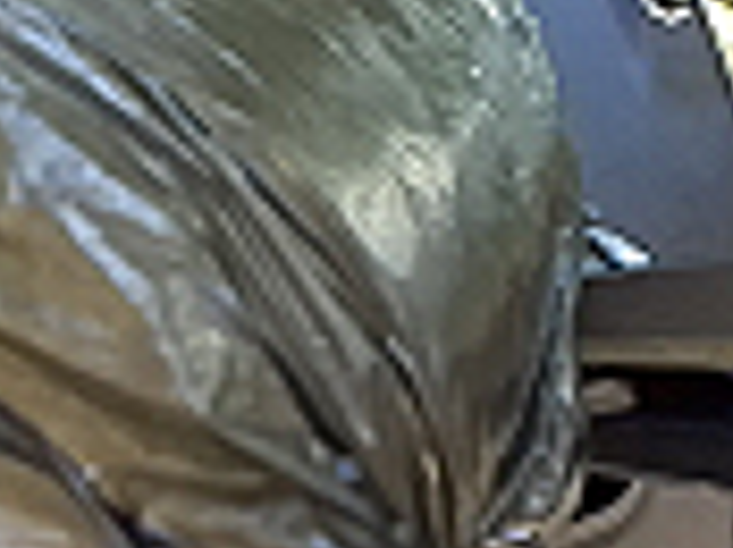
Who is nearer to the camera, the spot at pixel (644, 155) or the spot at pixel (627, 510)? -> the spot at pixel (627, 510)
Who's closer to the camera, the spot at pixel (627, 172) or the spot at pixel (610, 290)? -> the spot at pixel (610, 290)
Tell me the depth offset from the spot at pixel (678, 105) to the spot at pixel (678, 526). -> roughly -9.6 cm
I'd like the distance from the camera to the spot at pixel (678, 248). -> roughly 61.6 cm
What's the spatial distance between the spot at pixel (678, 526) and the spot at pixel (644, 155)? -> roughly 26.8 cm
